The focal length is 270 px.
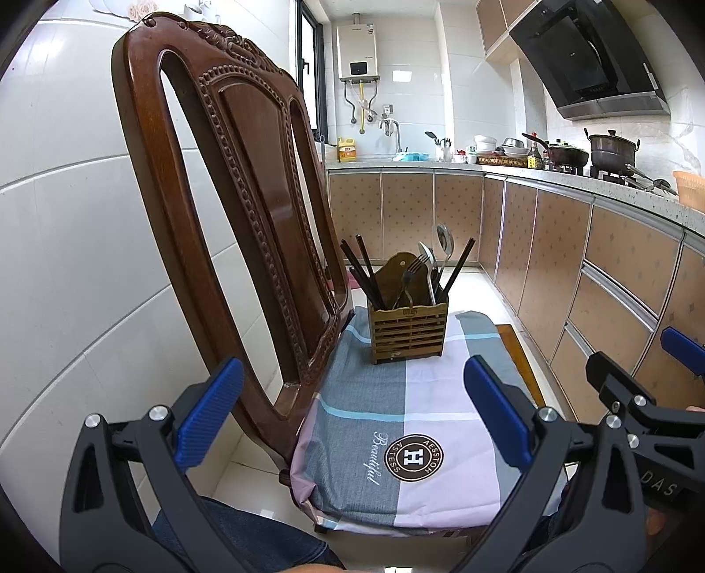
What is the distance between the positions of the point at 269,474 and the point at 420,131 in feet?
8.060

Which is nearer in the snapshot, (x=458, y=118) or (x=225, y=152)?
(x=225, y=152)

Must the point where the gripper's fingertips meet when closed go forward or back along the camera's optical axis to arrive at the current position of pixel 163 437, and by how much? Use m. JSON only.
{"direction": "back", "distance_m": 0.076}

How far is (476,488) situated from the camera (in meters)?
0.244

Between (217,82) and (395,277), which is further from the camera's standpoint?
(395,277)

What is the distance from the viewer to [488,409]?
0.271 feet

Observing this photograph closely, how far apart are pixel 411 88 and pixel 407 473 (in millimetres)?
2500

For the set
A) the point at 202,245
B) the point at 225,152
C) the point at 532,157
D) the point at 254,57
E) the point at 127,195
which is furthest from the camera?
the point at 532,157

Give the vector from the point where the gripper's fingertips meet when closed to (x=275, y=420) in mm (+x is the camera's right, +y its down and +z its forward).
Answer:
(-88, 124, 143)

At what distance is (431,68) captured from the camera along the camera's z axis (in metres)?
1.733

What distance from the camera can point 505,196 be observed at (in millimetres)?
1346

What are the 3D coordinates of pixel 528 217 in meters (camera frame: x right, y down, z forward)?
(0.856, -0.308, 1.095)

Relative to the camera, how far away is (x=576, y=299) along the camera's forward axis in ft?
2.375

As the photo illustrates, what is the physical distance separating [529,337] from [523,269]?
1.119 feet

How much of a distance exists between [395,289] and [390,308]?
40 mm

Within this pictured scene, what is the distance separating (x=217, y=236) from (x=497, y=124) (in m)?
2.098

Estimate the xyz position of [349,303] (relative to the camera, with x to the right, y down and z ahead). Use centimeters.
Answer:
(-0.5, 4.8, 60.4)

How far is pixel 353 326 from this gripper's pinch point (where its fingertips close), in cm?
48.0

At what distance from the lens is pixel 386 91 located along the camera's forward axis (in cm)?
191.2

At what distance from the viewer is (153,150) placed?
15.3 centimetres

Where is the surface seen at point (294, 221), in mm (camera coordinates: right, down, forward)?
(-87, -92, 406)

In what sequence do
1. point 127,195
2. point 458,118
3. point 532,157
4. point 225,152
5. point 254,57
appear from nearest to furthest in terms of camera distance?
point 225,152
point 254,57
point 127,195
point 532,157
point 458,118

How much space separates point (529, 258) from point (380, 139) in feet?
5.313

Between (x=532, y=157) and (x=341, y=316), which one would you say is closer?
(x=341, y=316)

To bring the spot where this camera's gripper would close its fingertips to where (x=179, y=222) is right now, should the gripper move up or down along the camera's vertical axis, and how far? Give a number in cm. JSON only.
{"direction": "up", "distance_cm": 8.1}

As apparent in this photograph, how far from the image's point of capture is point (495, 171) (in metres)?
1.459

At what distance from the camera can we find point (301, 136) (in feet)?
1.555
